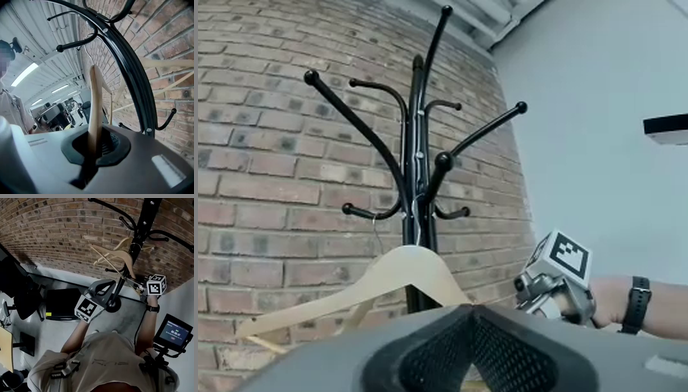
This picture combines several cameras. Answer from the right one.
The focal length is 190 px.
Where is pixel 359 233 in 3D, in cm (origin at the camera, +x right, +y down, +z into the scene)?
(-19.4, 8.3, 43.1)

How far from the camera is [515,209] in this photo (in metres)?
0.779

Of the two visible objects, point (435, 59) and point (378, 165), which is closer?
point (378, 165)

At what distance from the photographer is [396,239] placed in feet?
1.551

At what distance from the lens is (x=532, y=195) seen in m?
0.848

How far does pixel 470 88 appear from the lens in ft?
2.887

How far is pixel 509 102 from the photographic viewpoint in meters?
1.028

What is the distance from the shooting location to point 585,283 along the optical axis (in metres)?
0.173

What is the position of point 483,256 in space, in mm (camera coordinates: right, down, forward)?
(128, 198, 603)

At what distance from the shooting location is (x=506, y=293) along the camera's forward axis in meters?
0.606

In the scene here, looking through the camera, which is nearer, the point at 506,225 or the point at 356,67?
the point at 356,67

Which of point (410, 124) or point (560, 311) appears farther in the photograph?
point (410, 124)

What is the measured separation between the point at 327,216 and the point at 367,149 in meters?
0.202

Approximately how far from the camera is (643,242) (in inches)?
17.71

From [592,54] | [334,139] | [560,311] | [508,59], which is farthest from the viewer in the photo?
[508,59]

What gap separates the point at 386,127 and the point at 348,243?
34.0 cm

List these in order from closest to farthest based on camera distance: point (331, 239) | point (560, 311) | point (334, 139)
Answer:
1. point (560, 311)
2. point (331, 239)
3. point (334, 139)

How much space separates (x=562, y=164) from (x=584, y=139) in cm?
14.1

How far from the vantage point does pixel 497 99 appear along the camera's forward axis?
3.277 feet

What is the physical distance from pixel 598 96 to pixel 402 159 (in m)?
0.873

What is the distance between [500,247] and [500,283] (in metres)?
0.129

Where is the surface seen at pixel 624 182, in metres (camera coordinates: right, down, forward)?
(0.658, -0.063, 0.537)

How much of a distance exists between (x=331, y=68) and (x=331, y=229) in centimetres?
47.8
